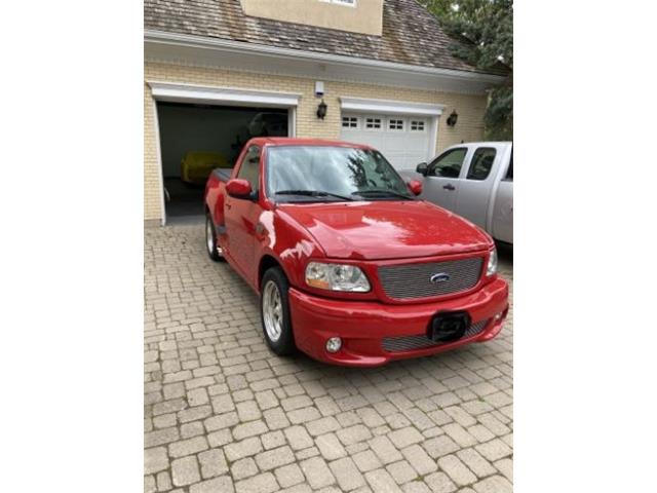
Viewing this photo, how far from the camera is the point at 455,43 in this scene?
38.0 feet

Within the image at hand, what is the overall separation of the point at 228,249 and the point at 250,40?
5.37 meters

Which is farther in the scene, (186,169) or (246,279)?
(186,169)

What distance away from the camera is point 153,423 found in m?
2.65

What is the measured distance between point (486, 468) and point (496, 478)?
74mm

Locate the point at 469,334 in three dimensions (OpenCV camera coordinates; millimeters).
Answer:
(1081, 672, 3129)

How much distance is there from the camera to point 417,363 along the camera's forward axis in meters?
3.45

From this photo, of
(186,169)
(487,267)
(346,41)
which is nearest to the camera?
(487,267)

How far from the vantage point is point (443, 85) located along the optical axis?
422 inches

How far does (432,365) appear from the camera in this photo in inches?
135

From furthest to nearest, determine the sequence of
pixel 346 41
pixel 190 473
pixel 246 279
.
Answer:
pixel 346 41 → pixel 246 279 → pixel 190 473

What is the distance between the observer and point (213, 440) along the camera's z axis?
250 centimetres

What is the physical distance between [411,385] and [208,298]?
2.66 metres

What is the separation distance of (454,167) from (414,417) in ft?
17.3

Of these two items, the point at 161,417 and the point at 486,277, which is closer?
the point at 161,417

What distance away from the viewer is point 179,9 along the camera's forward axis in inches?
324

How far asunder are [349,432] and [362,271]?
1.03 meters

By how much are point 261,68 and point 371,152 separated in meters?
5.14

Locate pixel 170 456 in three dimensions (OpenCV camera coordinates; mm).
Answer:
(-913, 1216, 2367)

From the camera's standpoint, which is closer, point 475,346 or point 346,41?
point 475,346

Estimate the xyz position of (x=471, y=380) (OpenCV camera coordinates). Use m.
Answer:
(1.13, 1.06, 3.23)

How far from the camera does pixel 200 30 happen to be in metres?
7.89

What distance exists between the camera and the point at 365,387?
3086 mm
